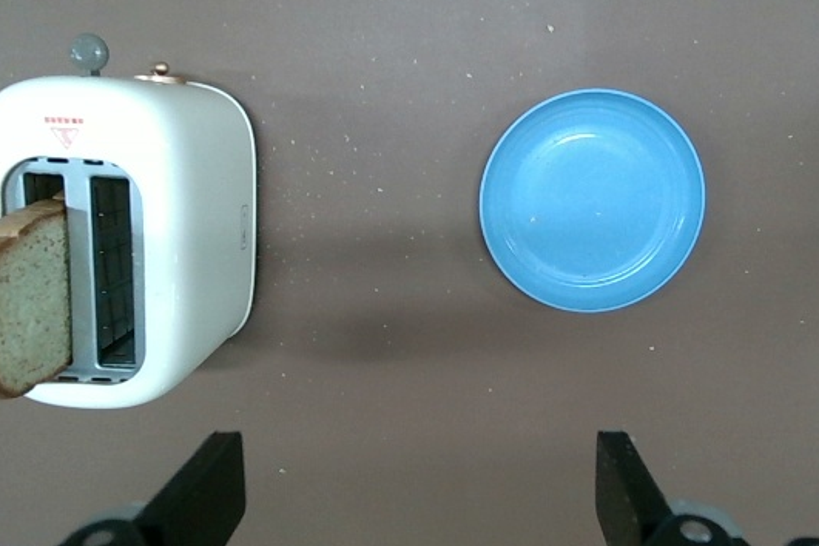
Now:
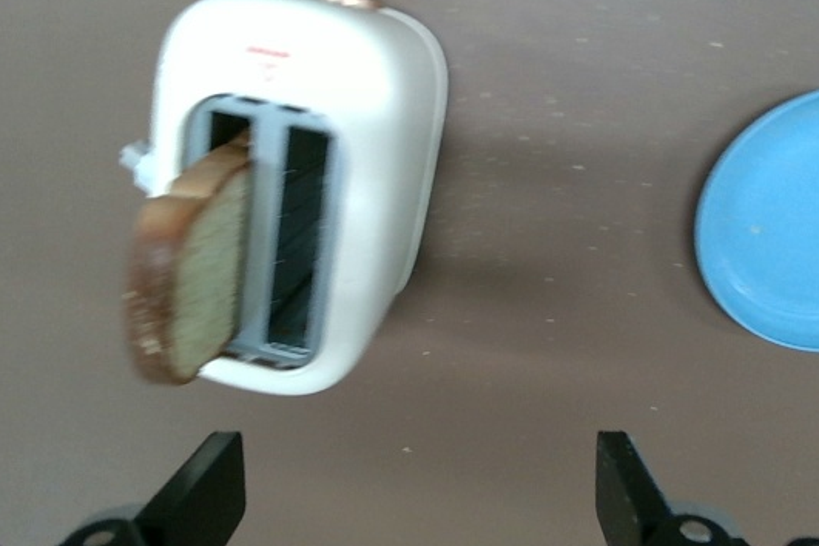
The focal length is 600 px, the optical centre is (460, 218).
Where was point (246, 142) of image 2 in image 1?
[62, 195]
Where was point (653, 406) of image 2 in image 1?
[489, 388]
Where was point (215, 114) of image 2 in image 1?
[30, 175]
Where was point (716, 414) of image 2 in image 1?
[544, 385]
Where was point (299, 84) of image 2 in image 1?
[94, 142]
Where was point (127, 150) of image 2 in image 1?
out of view
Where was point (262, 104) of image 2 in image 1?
[66, 161]
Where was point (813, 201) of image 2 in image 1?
[572, 188]
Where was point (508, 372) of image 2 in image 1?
[359, 380]
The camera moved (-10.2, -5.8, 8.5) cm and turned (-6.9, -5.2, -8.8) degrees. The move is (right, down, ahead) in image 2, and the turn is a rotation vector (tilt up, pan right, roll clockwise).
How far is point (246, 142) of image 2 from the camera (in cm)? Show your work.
Match in image 1: (62, 195)
Lens distortion: small
With the camera's turn undone = (62, 195) rotated by (6.9, 5.2, 8.8) degrees = (143, 71)
Disparity in x = 143 - 246 = -103 px
Pixels from centre = 143 - 460 = -317 px
Depth = (focal length · move right - pixels from centre · move ahead) / disparity = (600 · (-10.2) - (-317) · 8.5) / (-103) = (-6120 - (-2694.5)) / (-103) = -3425.5 / (-103) = 33.3 cm
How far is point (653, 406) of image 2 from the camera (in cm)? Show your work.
Match in image 1: (489, 388)
Lens distortion: small
With the camera's turn undone = (489, 388) rotated by (6.9, 5.2, 8.8) degrees = (522, 320)
Disparity in x = 522 - 653 = -131 px
Pixels from centre = 522 - 460 = 62 px
Depth = (focal length · move right - pixels from centre · move ahead) / disparity = (600 · (-10.2) - 62 · 8.5) / (-131) = (-6120 - 527) / (-131) = -6647 / (-131) = 50.7 cm
